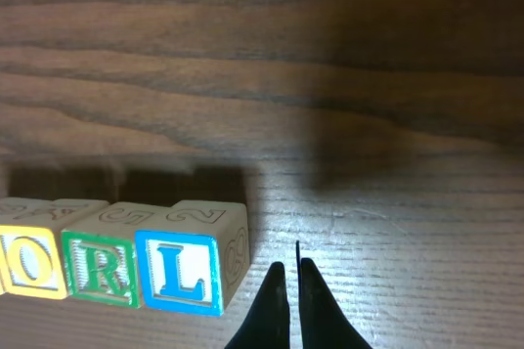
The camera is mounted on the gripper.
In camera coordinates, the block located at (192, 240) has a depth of 10.2 centimeters.
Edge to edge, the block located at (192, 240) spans 4.1 centimeters.
